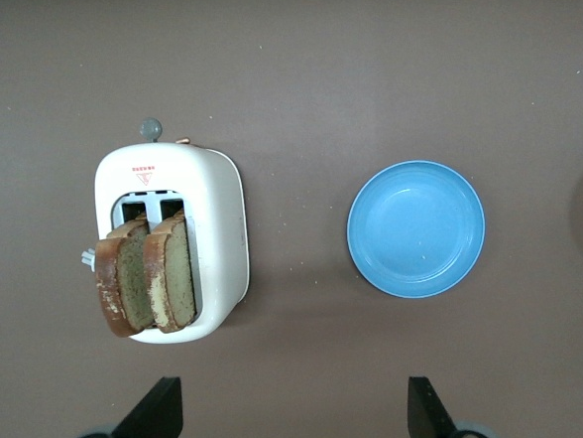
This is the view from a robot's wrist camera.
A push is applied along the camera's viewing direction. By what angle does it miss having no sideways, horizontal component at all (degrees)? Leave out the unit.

6

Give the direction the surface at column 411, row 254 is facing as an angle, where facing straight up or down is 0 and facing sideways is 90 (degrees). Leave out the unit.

1

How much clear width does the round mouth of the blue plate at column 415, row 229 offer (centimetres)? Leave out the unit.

18

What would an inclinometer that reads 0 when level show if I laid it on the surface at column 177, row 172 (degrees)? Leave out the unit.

7

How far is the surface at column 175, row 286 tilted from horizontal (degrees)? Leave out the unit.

88

